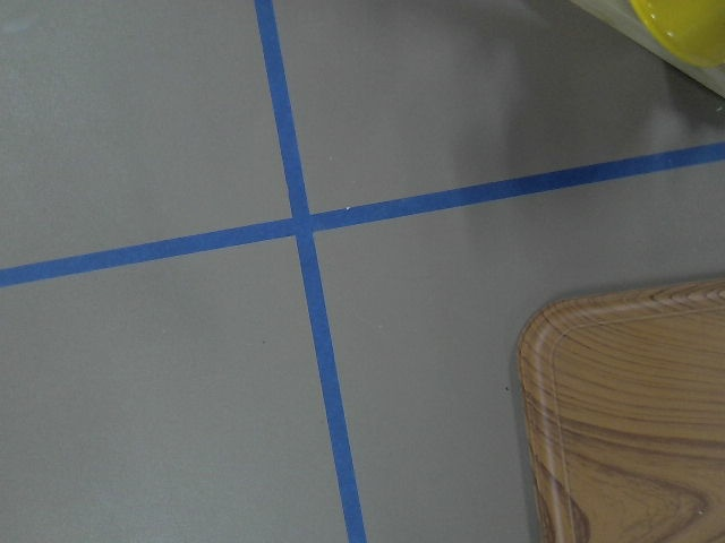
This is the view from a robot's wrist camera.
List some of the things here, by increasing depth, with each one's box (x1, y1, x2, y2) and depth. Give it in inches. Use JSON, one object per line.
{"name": "yellow plastic bowl", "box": [630, 0, 725, 68], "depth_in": 8.7}
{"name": "brown wooden tray", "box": [519, 281, 725, 543], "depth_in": 11.0}

